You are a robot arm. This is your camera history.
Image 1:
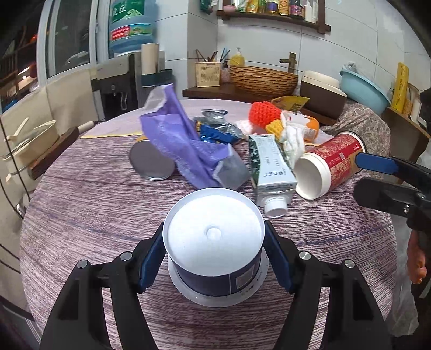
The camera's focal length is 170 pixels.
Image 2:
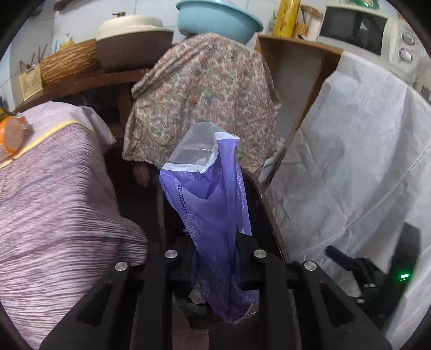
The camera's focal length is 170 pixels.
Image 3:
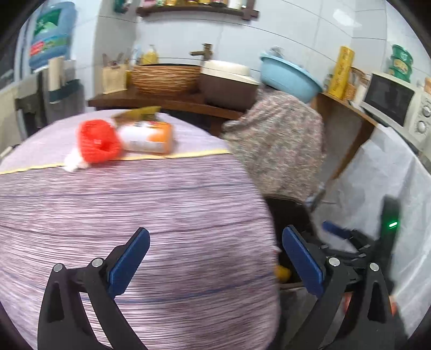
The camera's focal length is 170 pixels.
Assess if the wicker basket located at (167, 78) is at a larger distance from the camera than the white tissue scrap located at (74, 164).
Yep
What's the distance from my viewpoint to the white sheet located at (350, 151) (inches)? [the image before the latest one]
10.8 inches
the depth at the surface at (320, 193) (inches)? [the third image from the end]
7.5 inches
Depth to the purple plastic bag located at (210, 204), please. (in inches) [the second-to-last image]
3.3 inches
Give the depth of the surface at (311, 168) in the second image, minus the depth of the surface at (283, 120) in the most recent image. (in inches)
-8.1 inches
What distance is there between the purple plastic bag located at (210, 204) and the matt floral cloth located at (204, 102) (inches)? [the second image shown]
19.5 inches
